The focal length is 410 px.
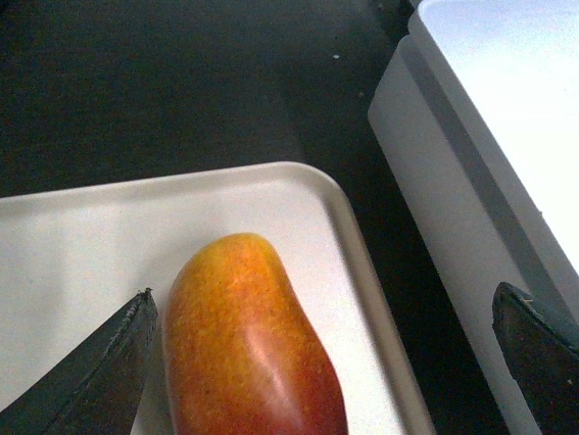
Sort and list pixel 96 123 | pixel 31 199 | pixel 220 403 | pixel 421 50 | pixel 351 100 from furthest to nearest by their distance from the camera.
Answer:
pixel 351 100, pixel 96 123, pixel 31 199, pixel 421 50, pixel 220 403

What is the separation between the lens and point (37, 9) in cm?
29.7

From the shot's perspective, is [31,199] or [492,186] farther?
[31,199]

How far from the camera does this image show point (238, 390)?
13.2 cm

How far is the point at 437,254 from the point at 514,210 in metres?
0.049

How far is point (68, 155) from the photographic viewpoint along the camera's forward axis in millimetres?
237

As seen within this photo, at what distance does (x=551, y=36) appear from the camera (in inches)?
7.85

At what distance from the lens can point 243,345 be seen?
13.9cm

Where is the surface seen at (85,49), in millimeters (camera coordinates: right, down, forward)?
(-143, -118, 284)

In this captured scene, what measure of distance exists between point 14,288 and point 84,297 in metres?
0.033

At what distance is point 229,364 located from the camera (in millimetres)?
135

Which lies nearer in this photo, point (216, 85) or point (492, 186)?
point (492, 186)

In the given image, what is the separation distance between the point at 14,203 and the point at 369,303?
190mm

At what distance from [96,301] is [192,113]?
0.131 metres

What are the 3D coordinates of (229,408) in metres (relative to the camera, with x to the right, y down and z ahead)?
(-0.019, 0.061, 0.129)

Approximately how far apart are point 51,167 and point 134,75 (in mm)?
88

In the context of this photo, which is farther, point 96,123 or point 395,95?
point 96,123

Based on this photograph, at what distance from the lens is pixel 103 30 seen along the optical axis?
0.296 metres

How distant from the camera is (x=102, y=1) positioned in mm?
312

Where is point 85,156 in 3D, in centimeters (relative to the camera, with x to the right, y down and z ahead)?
(-11.9, -3.6, 23.8)

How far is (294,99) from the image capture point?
0.923ft

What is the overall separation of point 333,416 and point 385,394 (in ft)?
0.191

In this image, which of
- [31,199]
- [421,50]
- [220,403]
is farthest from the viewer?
[31,199]
